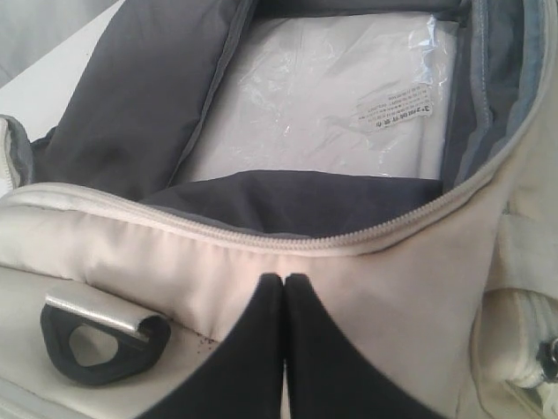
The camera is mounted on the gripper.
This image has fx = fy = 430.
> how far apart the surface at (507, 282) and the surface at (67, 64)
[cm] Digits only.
54.1
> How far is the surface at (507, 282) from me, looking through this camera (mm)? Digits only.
152
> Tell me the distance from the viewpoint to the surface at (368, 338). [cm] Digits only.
12.6
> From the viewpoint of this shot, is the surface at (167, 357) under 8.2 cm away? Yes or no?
no
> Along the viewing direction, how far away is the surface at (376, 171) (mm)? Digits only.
279
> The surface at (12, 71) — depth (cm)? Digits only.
57.4
